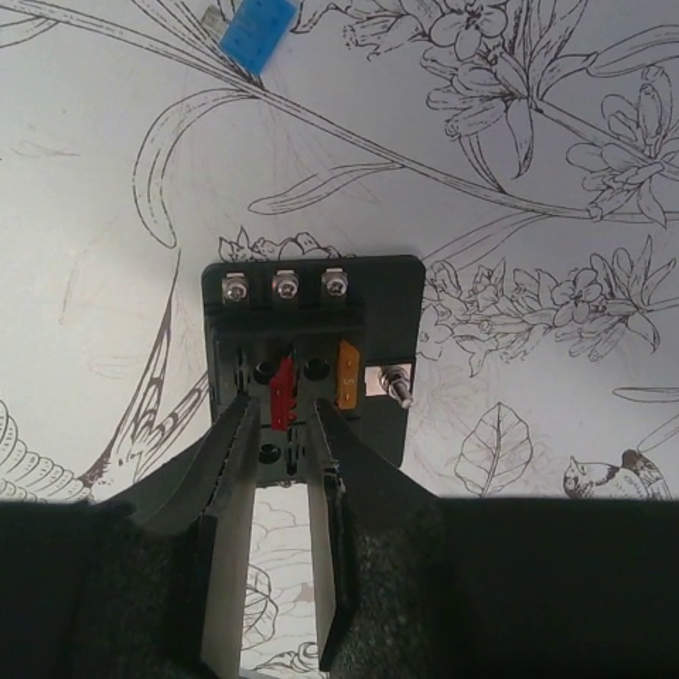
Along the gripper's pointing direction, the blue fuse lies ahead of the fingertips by 7.0 cm.
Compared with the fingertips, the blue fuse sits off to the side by 0.2 cm to the left.
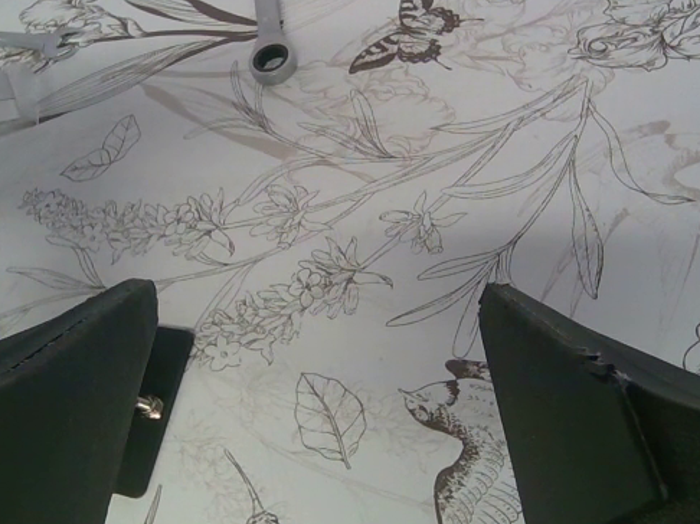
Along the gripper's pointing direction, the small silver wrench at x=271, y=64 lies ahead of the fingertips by 25.8 cm.
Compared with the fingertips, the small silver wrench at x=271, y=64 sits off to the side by 3.3 cm to the left.
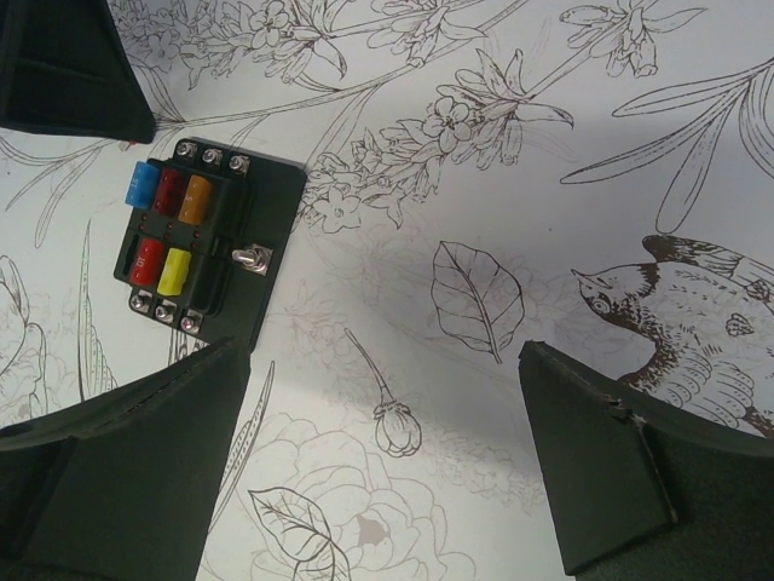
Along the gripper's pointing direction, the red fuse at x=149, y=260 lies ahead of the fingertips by 5.3 cm.
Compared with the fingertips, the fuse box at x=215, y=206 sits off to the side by 6.6 cm to the left.
